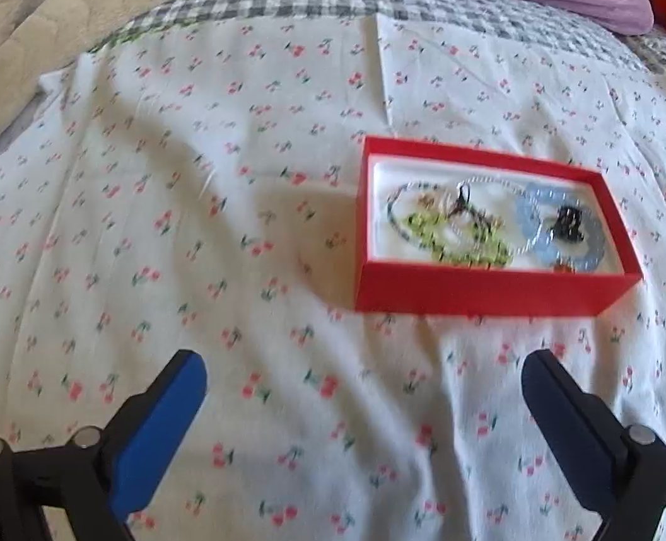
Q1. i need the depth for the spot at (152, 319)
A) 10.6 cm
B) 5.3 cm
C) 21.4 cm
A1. C

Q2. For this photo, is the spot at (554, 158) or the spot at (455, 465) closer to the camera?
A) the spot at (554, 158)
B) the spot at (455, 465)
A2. B

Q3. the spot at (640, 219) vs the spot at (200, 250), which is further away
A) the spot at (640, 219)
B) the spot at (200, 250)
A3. A

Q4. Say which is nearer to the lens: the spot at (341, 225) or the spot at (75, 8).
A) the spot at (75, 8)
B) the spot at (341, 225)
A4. B

